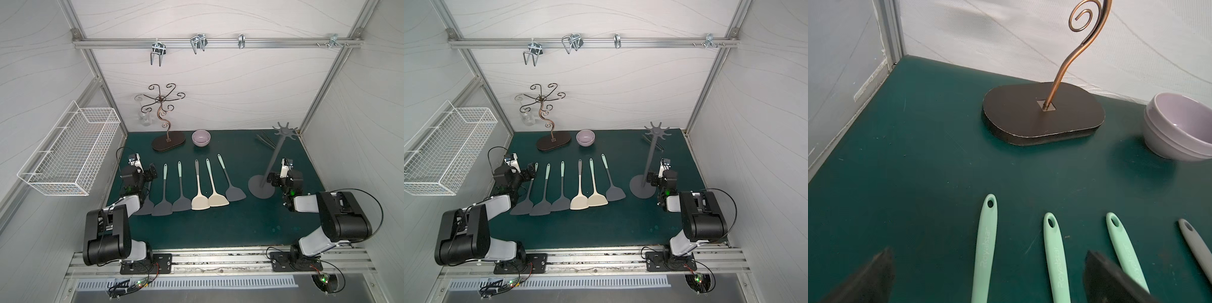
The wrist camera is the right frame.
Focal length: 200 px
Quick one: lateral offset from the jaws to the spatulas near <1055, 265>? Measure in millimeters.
64 millimeters to the right
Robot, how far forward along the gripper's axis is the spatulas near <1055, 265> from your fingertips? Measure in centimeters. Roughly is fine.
6 centimeters
